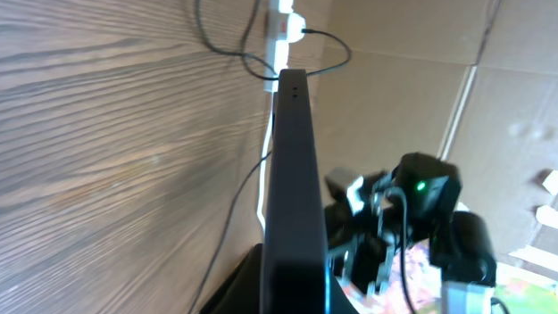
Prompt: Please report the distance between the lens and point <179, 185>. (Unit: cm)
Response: 41.0 cm.

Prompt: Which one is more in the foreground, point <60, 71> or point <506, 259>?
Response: Point <60, 71>.

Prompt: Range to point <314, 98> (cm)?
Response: 99.2 cm.

